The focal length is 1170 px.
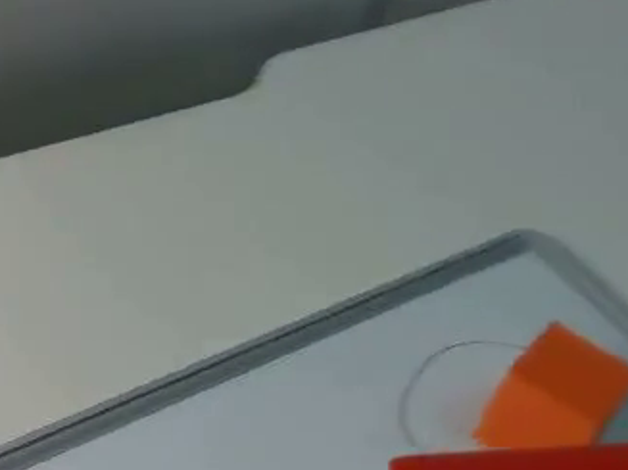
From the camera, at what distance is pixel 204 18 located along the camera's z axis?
0.786 m

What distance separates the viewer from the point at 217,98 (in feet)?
2.777

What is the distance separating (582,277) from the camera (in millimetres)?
723

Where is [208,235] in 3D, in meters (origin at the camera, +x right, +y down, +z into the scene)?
(-0.062, 0.000, 0.688)

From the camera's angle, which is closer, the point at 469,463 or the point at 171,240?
the point at 469,463

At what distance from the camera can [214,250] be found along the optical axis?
679mm

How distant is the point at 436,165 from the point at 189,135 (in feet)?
0.539

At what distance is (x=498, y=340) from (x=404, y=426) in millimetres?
95

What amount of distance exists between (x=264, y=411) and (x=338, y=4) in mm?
373

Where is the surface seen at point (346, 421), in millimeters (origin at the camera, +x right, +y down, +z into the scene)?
(17, 94, 594)

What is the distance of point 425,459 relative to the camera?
0.431ft

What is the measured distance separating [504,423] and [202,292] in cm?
17.9

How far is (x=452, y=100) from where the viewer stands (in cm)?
85.1

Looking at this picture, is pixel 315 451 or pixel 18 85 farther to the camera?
pixel 18 85

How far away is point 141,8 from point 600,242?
0.324 m

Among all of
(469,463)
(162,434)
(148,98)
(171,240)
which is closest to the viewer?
(469,463)

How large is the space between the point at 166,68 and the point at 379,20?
18.3 centimetres

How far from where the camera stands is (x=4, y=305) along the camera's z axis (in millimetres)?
610

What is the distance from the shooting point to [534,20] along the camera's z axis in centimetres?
96.1

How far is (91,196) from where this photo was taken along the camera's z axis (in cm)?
69.2

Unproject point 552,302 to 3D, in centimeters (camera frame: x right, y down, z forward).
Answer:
(13.9, 4.0, 69.8)

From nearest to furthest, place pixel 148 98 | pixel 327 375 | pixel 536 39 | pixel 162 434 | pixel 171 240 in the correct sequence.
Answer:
pixel 162 434, pixel 327 375, pixel 171 240, pixel 148 98, pixel 536 39

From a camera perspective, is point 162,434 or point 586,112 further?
point 586,112
